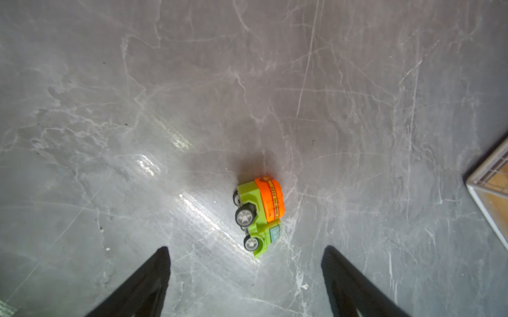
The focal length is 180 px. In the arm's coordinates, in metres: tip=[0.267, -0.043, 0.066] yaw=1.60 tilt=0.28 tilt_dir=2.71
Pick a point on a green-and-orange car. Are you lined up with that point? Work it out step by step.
Green-and-orange car: at (258, 200)
Going straight down, the gripper lands at: (240, 225)
Offset right in the image ≈ 0.013 m
Offset up in the image ≈ 0.014 m
Image right, in the arm's axes = (cos(yaw), sin(yaw)) = (cos(1.60), sin(1.60)) = (-0.029, 1.000)
Image up, in the arm's axes = (-sin(yaw), cos(yaw)) = (-1.000, -0.029)
Move = offset right × image right + offset up × image up = 0.013 × (-0.029, 1.000) + 0.014 × (-1.000, -0.029) = (-0.014, 0.013) m
Target = tip + move = (0.267, -0.043) + (-0.014, 0.013) = (0.253, -0.030) m
Length of the move = √((-0.014)² + 0.013²) = 0.019 m
Lined up (within 0.02 m)? 0.019 < 0.02, so yes
